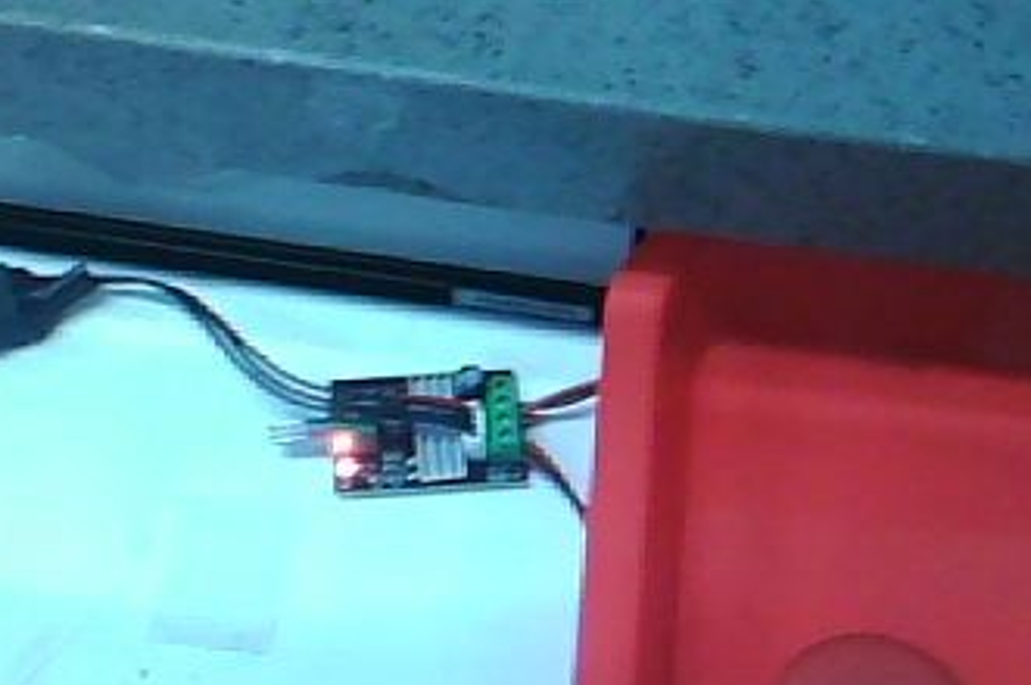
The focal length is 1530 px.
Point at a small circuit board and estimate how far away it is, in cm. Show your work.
Position in the image: (403, 434)
Edges: (323, 440), (522, 424)
Size in the image = √((522 - 323)² + (440 - 424)²) = 200 px
Actual size ≈ 5.1 cm
Depth = focal length × actual size / size in the image = 1530 × 5.1 / 200 = 39.0 cm
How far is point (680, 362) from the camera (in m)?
0.384
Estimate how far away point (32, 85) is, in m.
0.355
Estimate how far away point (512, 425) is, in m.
0.386
